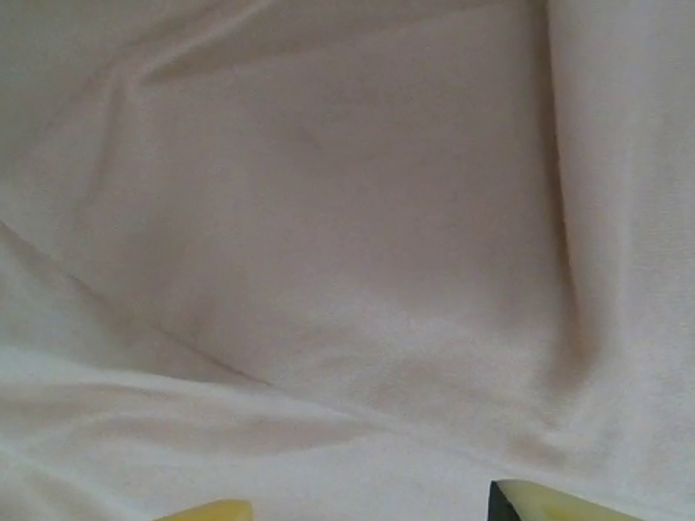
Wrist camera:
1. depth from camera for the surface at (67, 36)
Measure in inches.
4.0in.
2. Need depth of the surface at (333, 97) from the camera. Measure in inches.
4.1in.
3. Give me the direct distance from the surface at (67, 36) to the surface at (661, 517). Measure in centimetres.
15.6cm.
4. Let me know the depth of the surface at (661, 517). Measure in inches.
5.4in.
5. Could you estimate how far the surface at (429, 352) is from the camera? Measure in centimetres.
12.1cm.
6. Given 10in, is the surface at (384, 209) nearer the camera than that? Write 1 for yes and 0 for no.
1
